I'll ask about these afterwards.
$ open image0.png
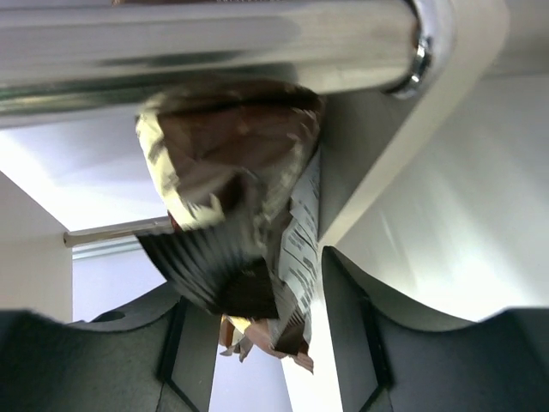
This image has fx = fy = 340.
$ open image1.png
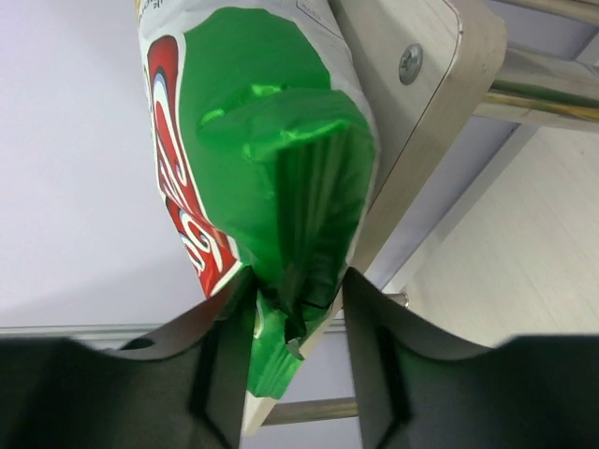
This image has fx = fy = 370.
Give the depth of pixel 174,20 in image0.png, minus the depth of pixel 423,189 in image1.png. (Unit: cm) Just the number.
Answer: -49.4
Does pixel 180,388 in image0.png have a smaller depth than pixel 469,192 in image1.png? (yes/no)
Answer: Yes
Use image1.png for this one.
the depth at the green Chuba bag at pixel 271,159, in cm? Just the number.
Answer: 8.1
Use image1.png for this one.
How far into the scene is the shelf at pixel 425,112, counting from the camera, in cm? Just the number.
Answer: 10.7
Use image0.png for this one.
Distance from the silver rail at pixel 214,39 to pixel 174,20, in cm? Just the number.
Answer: 0.9
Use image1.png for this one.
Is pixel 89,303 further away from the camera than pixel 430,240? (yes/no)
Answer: Yes
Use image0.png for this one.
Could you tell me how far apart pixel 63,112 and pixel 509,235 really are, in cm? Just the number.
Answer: 17.2
